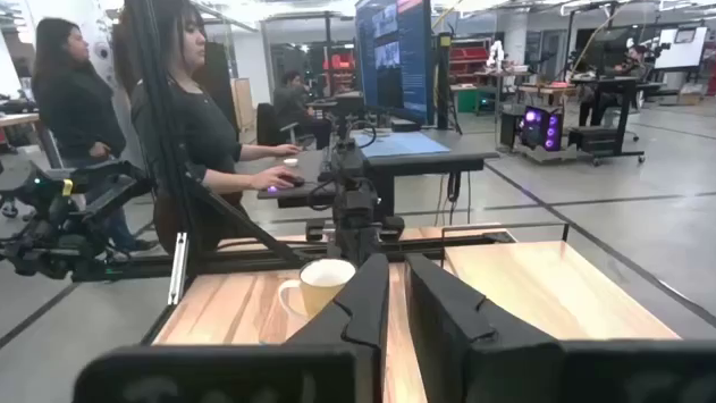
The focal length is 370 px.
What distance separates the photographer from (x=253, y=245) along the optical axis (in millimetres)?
925

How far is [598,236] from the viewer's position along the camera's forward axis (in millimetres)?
2706

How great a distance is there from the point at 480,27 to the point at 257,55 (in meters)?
2.960

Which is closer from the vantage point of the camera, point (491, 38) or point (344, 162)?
point (344, 162)

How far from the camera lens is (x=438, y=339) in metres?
0.079

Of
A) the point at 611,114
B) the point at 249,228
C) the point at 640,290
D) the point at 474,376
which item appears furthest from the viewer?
the point at 611,114

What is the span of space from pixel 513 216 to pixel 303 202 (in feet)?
8.072

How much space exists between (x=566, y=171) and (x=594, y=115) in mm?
956

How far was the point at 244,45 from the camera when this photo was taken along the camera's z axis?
4.675 metres

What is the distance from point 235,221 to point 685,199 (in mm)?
3986

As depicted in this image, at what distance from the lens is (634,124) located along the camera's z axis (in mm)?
5281

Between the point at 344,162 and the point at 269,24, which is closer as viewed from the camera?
the point at 344,162

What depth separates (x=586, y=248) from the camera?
8.391 feet

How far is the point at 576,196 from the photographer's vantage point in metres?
3.422

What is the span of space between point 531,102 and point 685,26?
72.88 inches

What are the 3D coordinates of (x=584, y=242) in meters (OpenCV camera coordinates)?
(1.635, 0.295, 2.626)

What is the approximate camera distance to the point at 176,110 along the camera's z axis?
728 millimetres

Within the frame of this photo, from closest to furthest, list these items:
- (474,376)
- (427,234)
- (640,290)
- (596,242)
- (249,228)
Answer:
(474,376) < (249,228) < (427,234) < (640,290) < (596,242)

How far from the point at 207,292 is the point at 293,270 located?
184mm

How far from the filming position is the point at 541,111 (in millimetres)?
4426

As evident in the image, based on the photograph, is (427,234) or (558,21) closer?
(427,234)

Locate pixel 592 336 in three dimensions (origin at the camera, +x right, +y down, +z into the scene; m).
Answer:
(0.247, 0.142, 0.382)

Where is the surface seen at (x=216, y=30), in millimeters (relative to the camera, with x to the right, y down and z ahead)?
(-1782, -2150, 4602)
